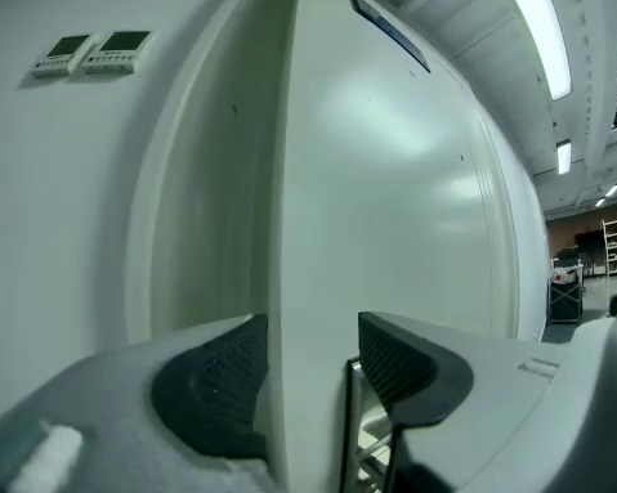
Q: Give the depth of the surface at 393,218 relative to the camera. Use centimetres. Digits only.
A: 18.8
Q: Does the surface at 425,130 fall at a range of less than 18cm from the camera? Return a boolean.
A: False
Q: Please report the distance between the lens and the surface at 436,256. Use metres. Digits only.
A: 0.232
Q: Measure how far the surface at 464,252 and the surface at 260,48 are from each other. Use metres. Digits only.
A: 0.459
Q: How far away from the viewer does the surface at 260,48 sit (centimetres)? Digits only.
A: 18.0
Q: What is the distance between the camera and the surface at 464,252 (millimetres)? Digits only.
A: 292
